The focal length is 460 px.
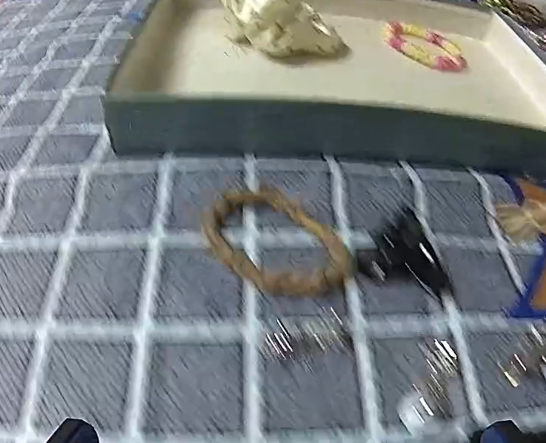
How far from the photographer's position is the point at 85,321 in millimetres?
158

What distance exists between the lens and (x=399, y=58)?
12.47 inches

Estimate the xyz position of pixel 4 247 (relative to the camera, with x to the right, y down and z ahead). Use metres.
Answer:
(-0.121, 0.007, 0.181)

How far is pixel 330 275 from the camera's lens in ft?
0.58

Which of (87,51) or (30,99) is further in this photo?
(87,51)

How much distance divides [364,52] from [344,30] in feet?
0.14

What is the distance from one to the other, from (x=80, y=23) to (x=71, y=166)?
21.5cm

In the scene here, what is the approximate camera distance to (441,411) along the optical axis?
141mm

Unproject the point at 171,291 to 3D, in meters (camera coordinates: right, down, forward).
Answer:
(-0.039, 0.026, 0.170)

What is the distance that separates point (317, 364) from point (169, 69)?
0.21 meters

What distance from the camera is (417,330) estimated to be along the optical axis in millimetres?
164

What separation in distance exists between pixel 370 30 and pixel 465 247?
0.754 ft

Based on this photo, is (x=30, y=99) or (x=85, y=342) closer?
(x=85, y=342)

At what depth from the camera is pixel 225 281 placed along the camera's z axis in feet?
0.57

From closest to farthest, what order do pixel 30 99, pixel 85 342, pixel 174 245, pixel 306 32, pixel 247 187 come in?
pixel 85 342
pixel 174 245
pixel 247 187
pixel 30 99
pixel 306 32

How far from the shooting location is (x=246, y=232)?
0.628 ft

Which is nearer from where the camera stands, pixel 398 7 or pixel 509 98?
pixel 509 98

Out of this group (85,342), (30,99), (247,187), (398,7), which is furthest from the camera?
(398,7)

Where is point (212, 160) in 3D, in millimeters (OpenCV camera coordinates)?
(-29, -30, 220)

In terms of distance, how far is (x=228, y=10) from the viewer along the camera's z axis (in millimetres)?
305

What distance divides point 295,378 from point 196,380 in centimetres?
3.4

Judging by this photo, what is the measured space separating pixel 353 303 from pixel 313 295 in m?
0.01

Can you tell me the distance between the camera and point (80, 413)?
0.438 feet
